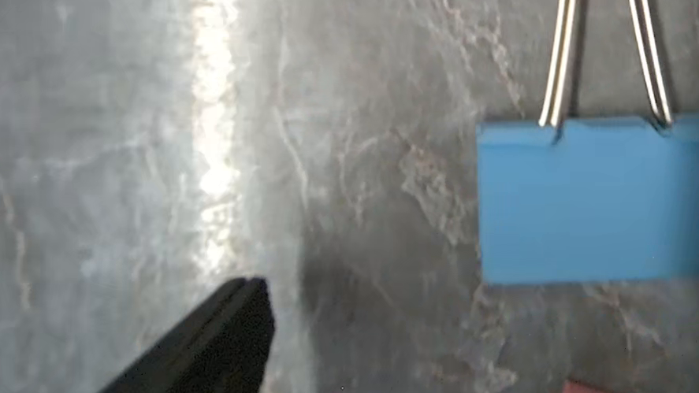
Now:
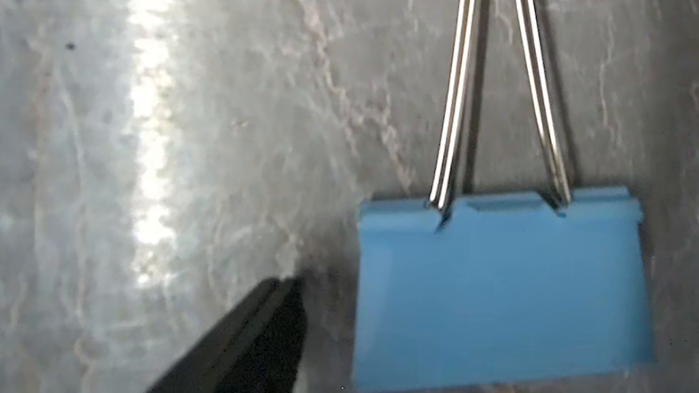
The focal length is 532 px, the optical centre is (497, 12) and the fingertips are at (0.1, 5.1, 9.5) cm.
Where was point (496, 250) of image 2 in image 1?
[603, 165]
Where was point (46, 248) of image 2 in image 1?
[202, 154]
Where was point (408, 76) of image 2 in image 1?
out of view
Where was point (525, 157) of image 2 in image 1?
[624, 74]
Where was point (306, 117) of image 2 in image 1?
[425, 36]
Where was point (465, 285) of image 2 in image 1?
[577, 187]
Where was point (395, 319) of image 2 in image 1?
[512, 224]
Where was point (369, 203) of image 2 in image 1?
[485, 120]
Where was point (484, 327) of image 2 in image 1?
[596, 225]
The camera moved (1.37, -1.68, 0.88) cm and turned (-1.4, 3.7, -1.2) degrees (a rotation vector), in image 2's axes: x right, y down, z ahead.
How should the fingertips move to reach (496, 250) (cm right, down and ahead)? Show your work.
Match in image 1: (603, 165)
Lens distortion: small
Corrected for the turn = (603, 165) rotated by (1.4, -3.7, 1.2) degrees = (564, 151)
Shift in y = 151 − 250 = -99 px
Pixels from centre = 151 − 12 = 139 px
Depth = (focal length × move down − pixels from centre × move ahead) ÷ shift = (532 × (-1.68) − 139 × 0.88) ÷ (-99) = (-893.76 − 122.32) ÷ (-99) = -1016.08 ÷ (-99) = 10.3 cm
Right of the camera ≈ 0.0 cm
Down from the camera ≈ 4.3 cm
From the fingertips = (right, down, depth) − fingertips = (0.0, 4.3, 10.3) − (0.1, 5.1, 9.5) = (-0.1, -0.8, 0.8) cm
Between the fingers? maybe
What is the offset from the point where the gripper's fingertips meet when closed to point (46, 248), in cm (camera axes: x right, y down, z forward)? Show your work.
Match in image 1: (202, 154)
Lens distortion: small
Corrected for the turn = (202, 154) rotated by (1.4, -3.7, 1.2) degrees = (154, 139)
Shift in y = 139 − 248 = -109 px
Pixels from centre = 139 − 12 = 127 px
Depth = (focal length × move down − pixels from centre × move ahead) ÷ shift = (532 × (-1.68) − 127 × 0.88) ÷ (-109) = (-893.76 − 111.76) ÷ (-109) = -1005.52 ÷ (-109) = 9.2 cm
Right of the camera ≈ -7.8 cm
Down from the camera ≈ 3.9 cm
From the fingertips = (right, down, depth) − fingertips = (-7.8, 3.9, 9.2) − (0.1, 5.1, 9.5) = (-7.9, -1.2, -0.3) cm
Between the fingers? no
